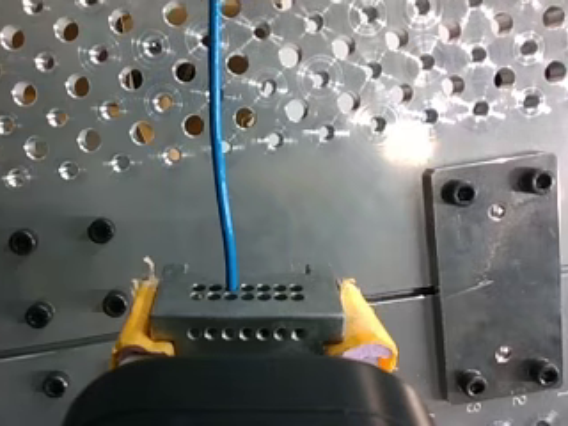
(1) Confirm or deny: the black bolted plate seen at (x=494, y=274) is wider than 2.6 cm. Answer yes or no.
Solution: Yes.
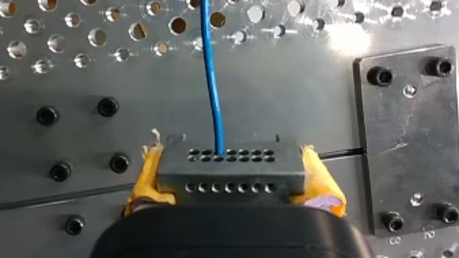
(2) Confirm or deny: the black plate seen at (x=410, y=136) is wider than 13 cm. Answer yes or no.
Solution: No.
